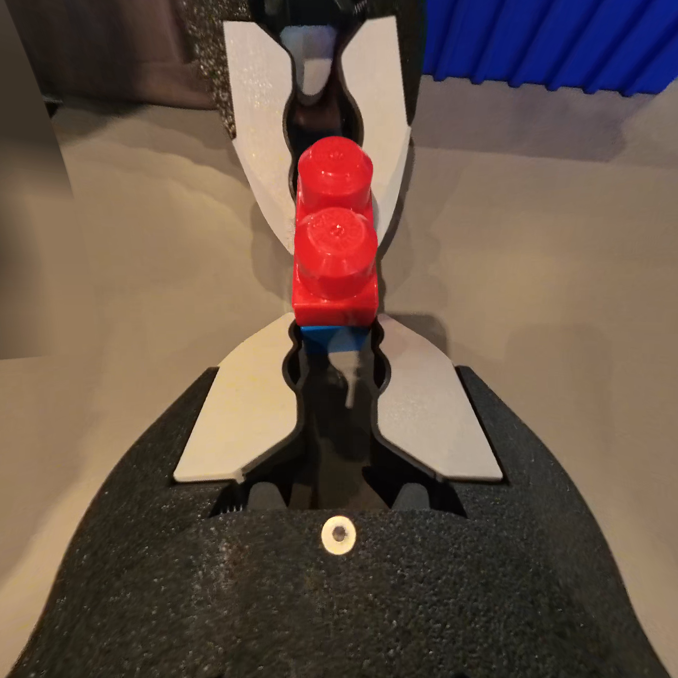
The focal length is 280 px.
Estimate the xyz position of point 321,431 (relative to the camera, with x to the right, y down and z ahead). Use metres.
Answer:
(-0.009, 0.046, 0.140)

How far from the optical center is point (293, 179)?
13.4cm

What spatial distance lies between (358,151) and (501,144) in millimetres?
182

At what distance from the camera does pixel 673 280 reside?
0.589 ft

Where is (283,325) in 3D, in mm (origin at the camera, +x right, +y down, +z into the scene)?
(-22, -5, 115)

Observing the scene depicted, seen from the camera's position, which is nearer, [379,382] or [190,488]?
[190,488]

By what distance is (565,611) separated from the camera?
0.04 metres

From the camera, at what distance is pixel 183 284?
0.17m

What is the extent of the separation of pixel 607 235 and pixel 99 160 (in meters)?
0.35

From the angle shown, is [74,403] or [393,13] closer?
[393,13]

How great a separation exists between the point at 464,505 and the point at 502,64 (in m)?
0.32

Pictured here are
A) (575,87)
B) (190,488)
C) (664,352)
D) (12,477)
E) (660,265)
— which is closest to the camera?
(190,488)

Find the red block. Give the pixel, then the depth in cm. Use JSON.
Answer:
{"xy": [335, 250], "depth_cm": 8.5}

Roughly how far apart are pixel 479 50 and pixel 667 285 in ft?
0.71

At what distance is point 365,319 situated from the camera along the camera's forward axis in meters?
0.11

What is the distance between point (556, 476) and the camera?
6.1cm

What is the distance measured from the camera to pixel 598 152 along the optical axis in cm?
21.7

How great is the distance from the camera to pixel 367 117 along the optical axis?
0.420ft

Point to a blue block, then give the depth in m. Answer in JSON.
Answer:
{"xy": [331, 340], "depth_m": 0.133}
